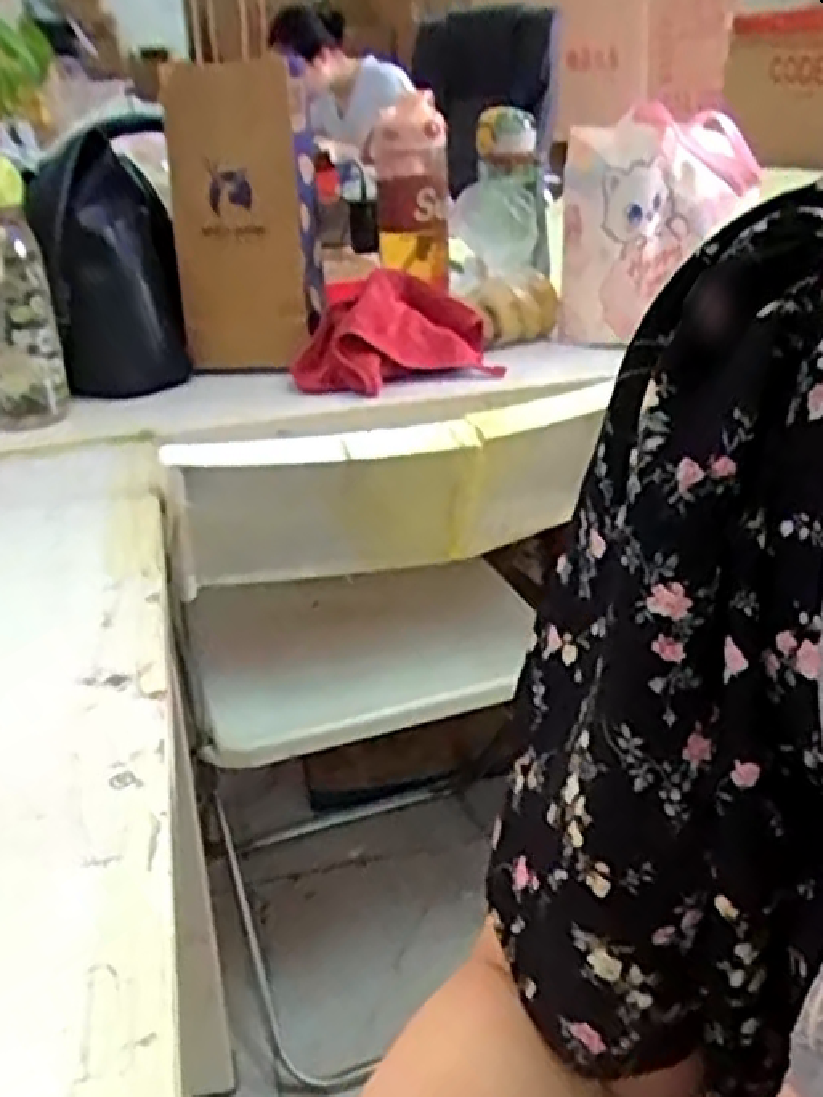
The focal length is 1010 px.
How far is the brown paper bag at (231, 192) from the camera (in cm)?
92.2
